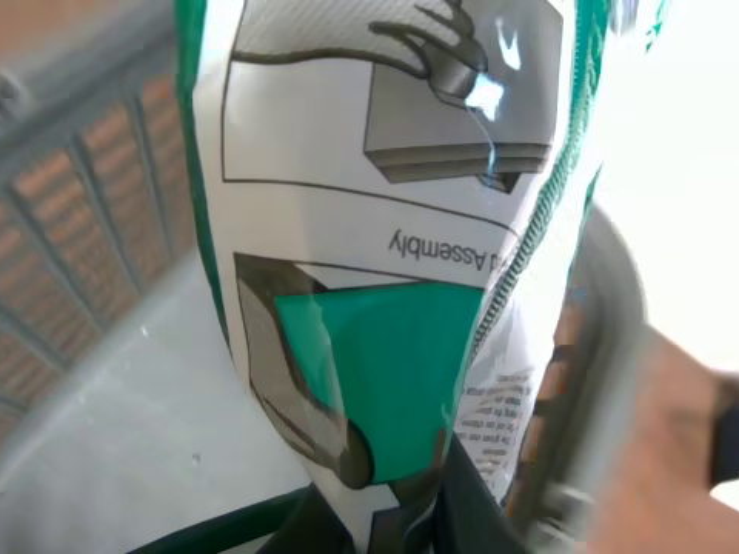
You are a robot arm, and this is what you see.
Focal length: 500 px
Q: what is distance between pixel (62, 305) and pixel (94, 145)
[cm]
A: About 11.1cm.
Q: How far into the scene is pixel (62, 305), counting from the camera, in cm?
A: About 30.0cm.
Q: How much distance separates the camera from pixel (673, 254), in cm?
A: About 54.2cm.
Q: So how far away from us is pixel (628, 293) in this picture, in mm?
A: About 267mm.
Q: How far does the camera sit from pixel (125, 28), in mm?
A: About 221mm.
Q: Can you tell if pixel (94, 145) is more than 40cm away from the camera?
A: No.
